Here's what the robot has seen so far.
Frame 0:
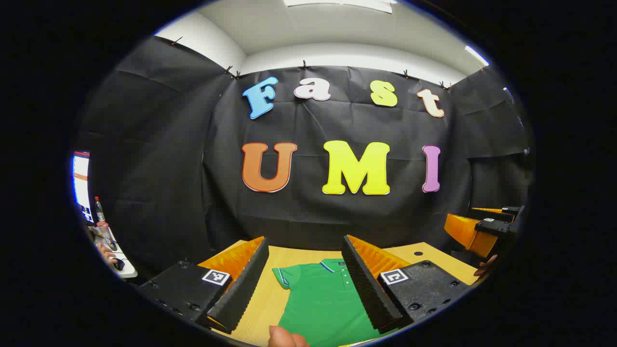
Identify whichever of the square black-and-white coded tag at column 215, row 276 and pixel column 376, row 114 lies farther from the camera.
pixel column 376, row 114

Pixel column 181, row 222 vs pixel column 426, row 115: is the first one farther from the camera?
no

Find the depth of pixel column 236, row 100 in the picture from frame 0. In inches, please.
35.5

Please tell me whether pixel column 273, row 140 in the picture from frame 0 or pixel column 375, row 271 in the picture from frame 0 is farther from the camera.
pixel column 273, row 140 in the picture from frame 0

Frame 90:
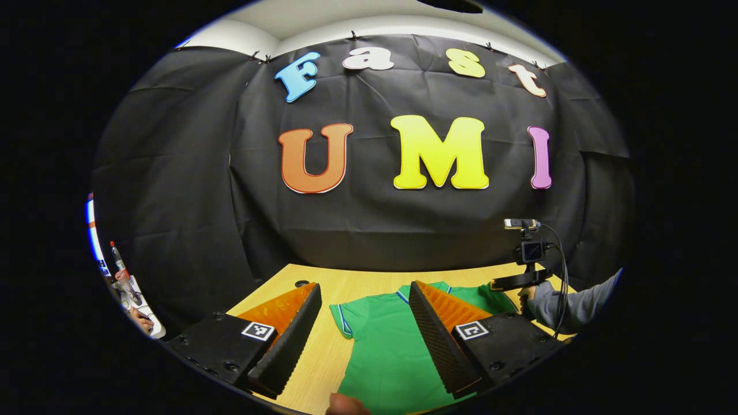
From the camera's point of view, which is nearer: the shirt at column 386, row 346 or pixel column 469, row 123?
shirt at column 386, row 346

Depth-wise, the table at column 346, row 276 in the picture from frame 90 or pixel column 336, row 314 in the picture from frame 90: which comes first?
pixel column 336, row 314 in the picture from frame 90

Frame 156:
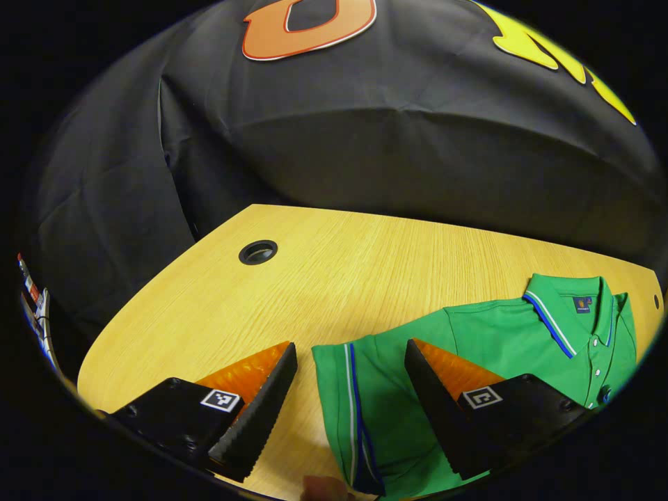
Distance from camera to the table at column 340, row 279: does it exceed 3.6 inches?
yes

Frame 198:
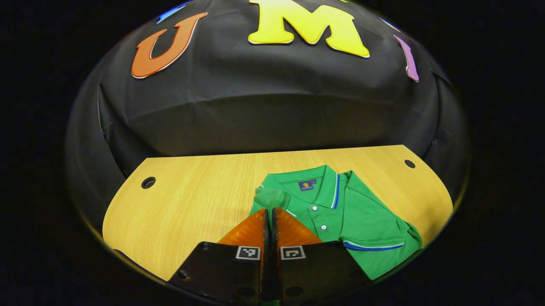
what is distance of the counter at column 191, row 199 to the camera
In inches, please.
8.6

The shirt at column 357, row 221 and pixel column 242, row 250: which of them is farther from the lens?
shirt at column 357, row 221

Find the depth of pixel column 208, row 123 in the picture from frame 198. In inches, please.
12.4

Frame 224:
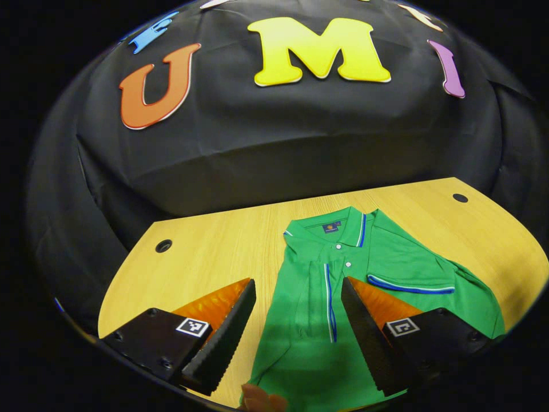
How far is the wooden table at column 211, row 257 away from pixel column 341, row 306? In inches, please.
10.0

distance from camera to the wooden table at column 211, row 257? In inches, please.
13.1

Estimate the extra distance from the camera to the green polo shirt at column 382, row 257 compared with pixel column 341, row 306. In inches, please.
1.9

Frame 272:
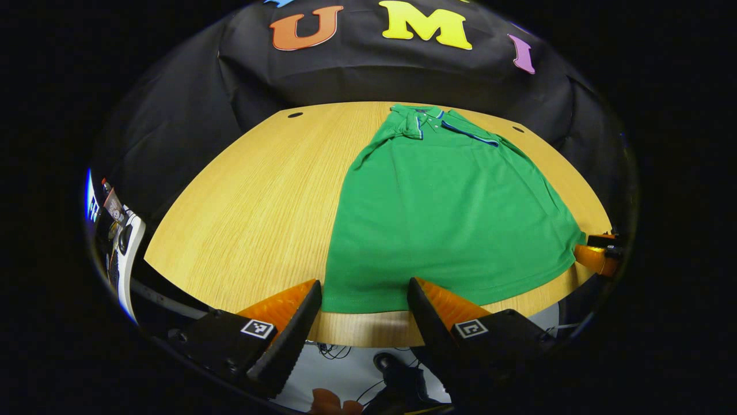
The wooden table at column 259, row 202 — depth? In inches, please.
9.1

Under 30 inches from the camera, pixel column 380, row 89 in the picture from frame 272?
yes

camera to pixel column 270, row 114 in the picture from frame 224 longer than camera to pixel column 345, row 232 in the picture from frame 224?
yes

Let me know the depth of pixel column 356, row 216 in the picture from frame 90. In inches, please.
25.1

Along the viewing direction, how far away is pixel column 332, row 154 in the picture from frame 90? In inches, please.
25.0

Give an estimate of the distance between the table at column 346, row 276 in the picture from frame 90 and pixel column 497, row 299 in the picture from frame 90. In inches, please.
19.6

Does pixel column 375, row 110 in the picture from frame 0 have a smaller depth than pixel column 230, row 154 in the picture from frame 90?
no

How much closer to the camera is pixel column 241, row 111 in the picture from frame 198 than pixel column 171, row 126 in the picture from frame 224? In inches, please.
3.1

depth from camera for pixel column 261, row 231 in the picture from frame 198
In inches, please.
3.8

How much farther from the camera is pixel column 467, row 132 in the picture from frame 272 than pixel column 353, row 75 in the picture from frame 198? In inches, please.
3.7

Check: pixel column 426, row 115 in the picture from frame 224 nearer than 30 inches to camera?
yes

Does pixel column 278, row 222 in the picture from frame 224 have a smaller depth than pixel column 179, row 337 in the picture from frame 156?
no

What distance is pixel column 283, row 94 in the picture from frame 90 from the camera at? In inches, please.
25.8

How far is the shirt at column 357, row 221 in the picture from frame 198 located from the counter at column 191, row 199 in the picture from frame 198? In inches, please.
11.8

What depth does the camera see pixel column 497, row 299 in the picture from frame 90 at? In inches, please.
13.4

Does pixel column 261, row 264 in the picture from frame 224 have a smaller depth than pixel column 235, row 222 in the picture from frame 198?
no

